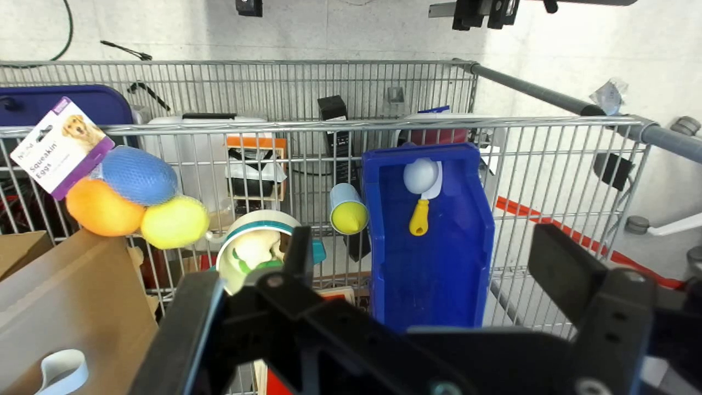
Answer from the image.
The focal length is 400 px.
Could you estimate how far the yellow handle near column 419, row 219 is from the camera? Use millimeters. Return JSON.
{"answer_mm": 562}
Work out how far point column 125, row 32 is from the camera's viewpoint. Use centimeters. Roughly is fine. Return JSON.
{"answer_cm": 106}
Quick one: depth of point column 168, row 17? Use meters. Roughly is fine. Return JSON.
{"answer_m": 1.06}
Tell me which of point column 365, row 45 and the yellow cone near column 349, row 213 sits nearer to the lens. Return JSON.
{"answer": "yellow cone near column 349, row 213"}
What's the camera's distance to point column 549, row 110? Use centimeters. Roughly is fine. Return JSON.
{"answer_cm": 130}
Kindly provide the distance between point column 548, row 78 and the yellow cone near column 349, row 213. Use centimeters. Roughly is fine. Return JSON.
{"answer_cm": 107}
